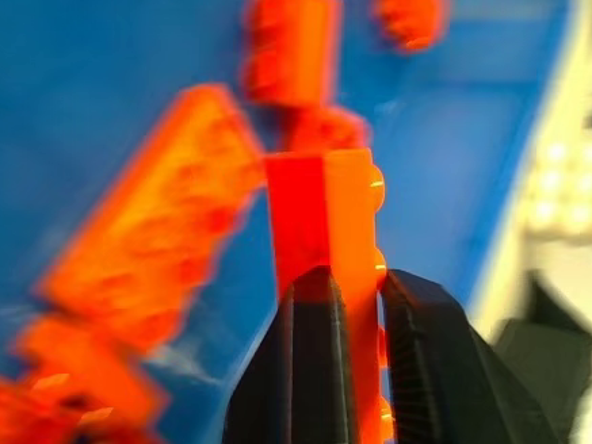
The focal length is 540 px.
**Tell me the distance from the camera to the orange toy brick @ column 329, row 211. Give it in m. Round it.**
0.10 metres

**Give me the depth of the point at column 16, row 414. Give it in m. Round it.**
0.10 metres

**How much farther from the camera is the point at column 381, row 433 than the point at column 314, row 390? Give it in m. Round it.**
0.04 metres

**How far apart, point to point, are the point at column 381, row 433 and the point at column 477, row 237? Give it in m. Round it.**
0.08 metres

**For the log: distance between the orange toy brick @ column 329, row 211 and the point at column 133, row 317? Give it in m. Round it.**
0.05 metres

**Is the camera more than 0.08 metres away from the point at column 477, row 237? Reply YES or NO.**
YES

